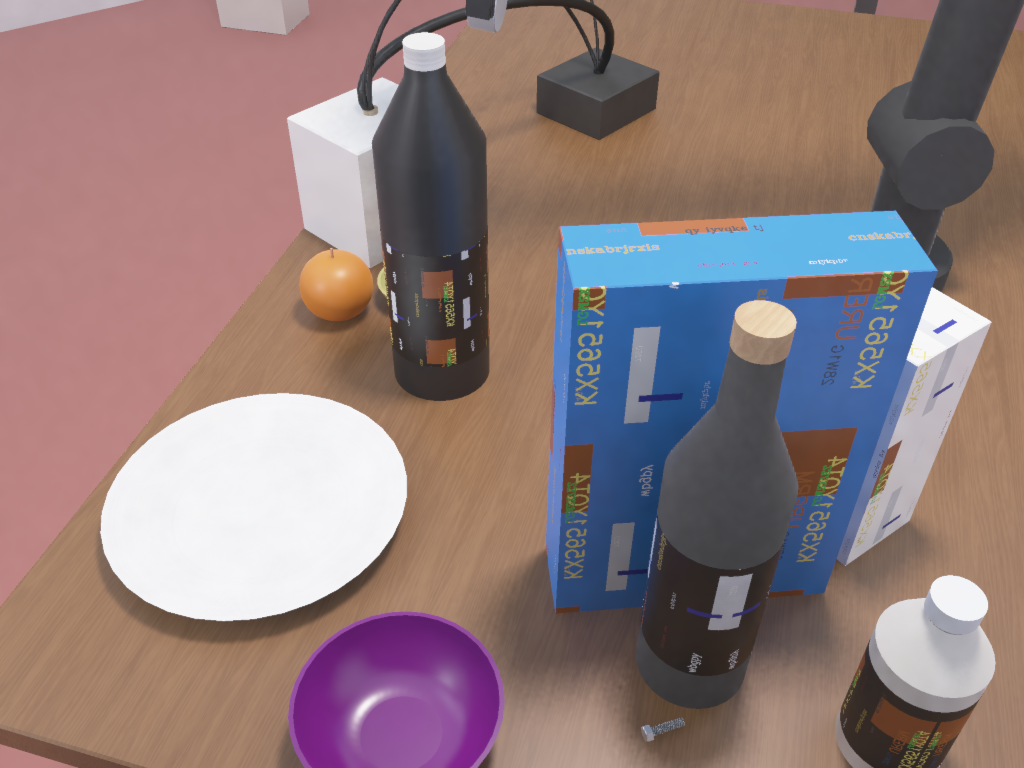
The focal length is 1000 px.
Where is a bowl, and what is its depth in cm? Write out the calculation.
Pixel: (397, 696)
Edge pixels: (293, 689), (503, 689)
Size in the image = 503 - 293 = 210 px
Real size ≈ 13.3 cm
Depth = focal length · real size / size in the image = 1000 · 13.3 / 210 = 63.3 cm
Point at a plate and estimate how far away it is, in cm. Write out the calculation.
Pixel: (253, 507)
Edge pixels: (102, 539), (405, 474)
Size in the image = √((405 - 102)² + (539 - 474)²) = 310 px
Real size ≈ 23.1 cm
Depth = focal length · real size / size in the image = 1000 · 23.1 / 310 = 74.5 cm
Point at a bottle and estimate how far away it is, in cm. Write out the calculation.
Pixel: (434, 228)
Edge pixels: (379, 217), (487, 216)
Size in the image = √((487 - 379)² + (217 - 216)²) = 108 px
Real size ≈ 8.5 cm
Depth = focal length · real size / size in the image = 1000 · 8.5 / 108 = 78.7 cm
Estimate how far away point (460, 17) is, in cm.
102.7
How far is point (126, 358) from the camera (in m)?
1.87
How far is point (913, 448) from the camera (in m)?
0.70
